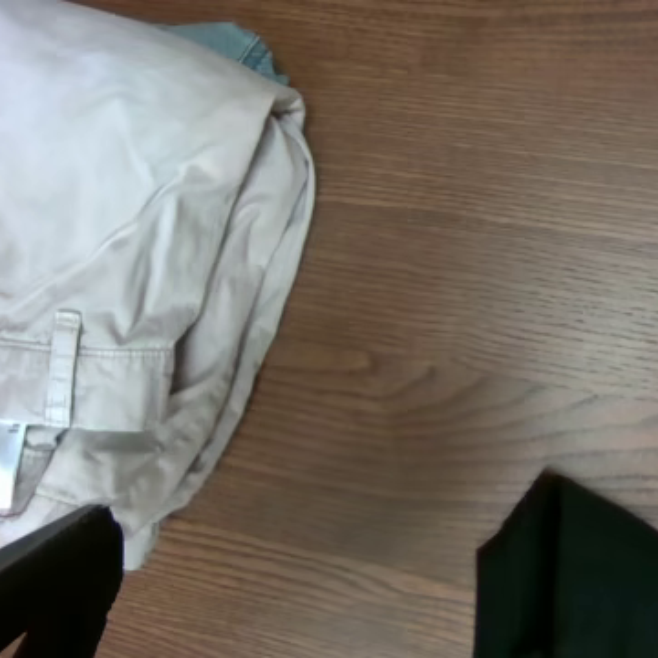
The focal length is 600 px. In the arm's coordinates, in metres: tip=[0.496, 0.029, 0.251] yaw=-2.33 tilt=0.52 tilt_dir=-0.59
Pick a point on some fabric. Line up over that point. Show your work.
Fabric: pixel (68, 170)
Spot straight below the gripper: (449, 410)
Error right in the picture ≈ -0.184 m
Error up in the picture ≈ 0.120 m
Picture right, in the arm's axes = (cos(yaw), sin(yaw)) = (cos(-2.33), sin(-2.33)) = (-0.688, -0.725)
Picture up, in the arm's axes = (-sin(yaw), cos(yaw)) = (0.725, -0.688)
Move = error right × picture right + error up × picture up = -0.184 × (-0.688, -0.725) + 0.120 × (0.725, -0.688) = (0.214, 0.051) m
New position = tip + move = (0.496, 0.029) + (0.214, 0.051) = (0.710, 0.080) m
Distance to move = √(0.214² + 0.051²) = 0.220 m
Lined up already (within 0.02 m)? 0.220 ≥ 0.02, so no
